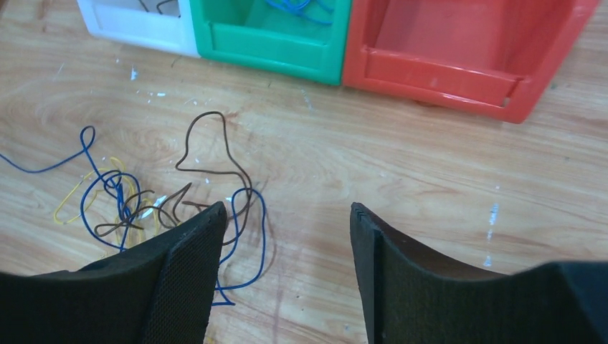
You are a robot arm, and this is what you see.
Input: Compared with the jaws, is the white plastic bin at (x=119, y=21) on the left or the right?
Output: The answer is left.
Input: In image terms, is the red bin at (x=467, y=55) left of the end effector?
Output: No
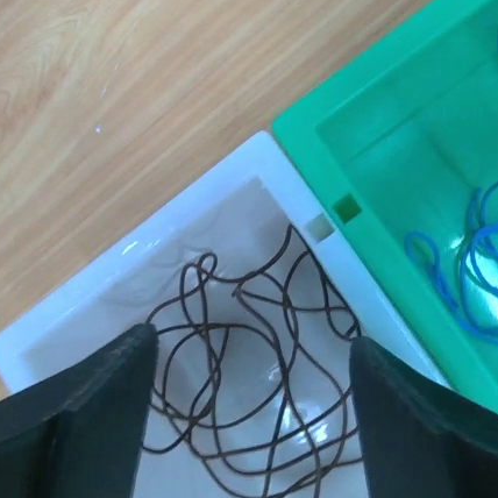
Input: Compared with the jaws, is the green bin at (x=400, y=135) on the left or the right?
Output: The answer is right.
